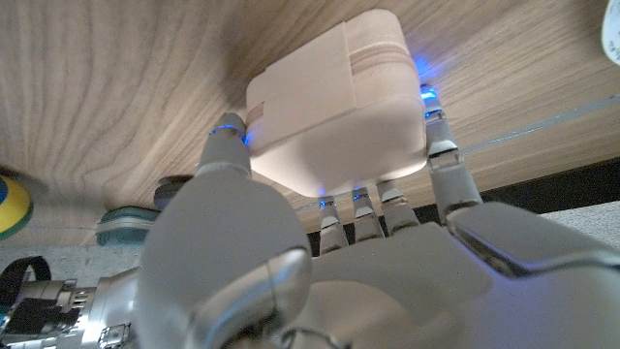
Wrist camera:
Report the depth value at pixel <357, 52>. 3.5 in
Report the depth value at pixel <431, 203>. 18.2 in
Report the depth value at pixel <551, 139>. 9.4 in
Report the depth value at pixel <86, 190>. 9.9 in
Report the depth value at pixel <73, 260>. 21.2 in
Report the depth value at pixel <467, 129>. 8.0 in
